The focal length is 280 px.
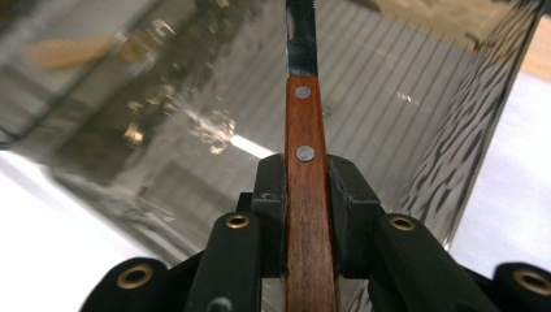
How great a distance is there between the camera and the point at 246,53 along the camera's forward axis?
0.226m

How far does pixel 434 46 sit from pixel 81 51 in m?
0.291

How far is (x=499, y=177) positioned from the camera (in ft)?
0.613

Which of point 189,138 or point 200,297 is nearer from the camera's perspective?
point 200,297

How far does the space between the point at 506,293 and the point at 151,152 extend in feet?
0.658

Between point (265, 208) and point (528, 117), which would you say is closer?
point (265, 208)

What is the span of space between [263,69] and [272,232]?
0.173 meters

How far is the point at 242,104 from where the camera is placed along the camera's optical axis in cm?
21.2

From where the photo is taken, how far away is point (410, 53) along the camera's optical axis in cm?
22.7

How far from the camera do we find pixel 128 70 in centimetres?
22.6

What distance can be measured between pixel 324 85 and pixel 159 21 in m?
0.153

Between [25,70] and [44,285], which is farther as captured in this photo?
[25,70]

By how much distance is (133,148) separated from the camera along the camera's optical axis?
0.201 m

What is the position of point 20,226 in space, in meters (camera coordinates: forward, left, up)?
(0.185, 0.168, -0.047)

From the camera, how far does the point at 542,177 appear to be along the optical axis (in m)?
0.186

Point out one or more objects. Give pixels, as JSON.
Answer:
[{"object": "knife", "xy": [303, 150]}]

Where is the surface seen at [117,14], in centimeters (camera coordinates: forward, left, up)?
(24.7, 13.9, 12.4)

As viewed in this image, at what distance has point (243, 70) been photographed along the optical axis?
0.221m
